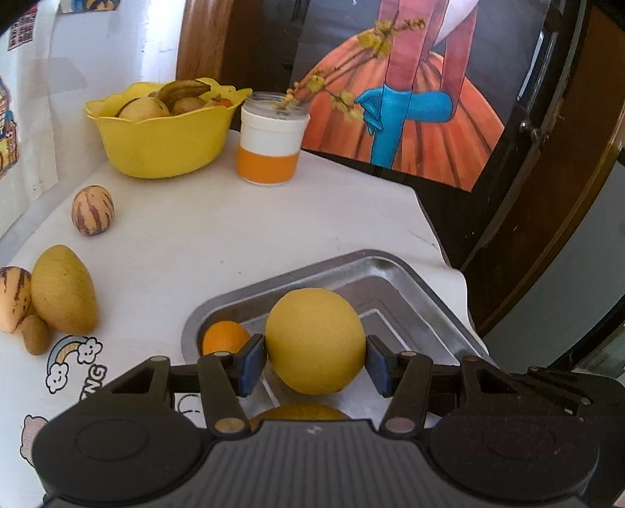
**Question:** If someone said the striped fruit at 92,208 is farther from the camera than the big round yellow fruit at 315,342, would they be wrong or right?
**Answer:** right

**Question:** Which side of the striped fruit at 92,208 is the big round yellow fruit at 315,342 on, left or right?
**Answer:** right

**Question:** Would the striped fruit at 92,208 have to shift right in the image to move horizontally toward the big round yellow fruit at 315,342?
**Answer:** yes

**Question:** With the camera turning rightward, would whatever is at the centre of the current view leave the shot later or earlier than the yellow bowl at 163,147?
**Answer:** later

